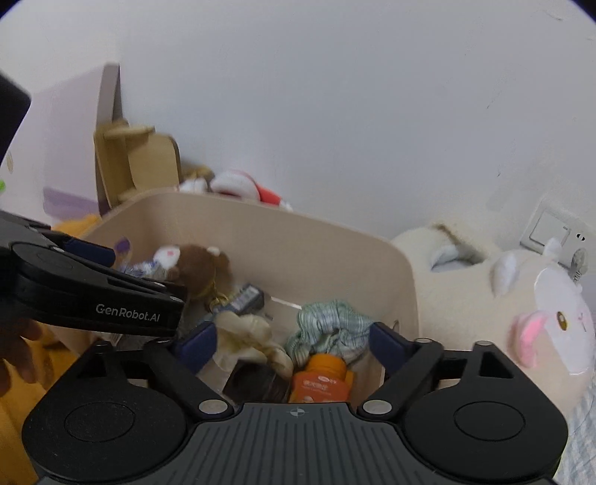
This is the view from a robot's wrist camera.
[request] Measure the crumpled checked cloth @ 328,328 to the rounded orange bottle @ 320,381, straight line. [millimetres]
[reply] approx. 50 millimetres
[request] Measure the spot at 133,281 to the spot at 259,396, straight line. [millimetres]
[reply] approx. 132 millimetres
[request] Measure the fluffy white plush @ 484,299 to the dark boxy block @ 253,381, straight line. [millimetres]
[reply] approx. 198 millimetres
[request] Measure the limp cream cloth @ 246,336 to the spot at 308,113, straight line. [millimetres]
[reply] approx. 306 millimetres
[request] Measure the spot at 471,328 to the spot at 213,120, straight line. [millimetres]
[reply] approx. 451 millimetres
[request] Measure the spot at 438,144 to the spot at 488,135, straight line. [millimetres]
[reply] approx. 76 millimetres
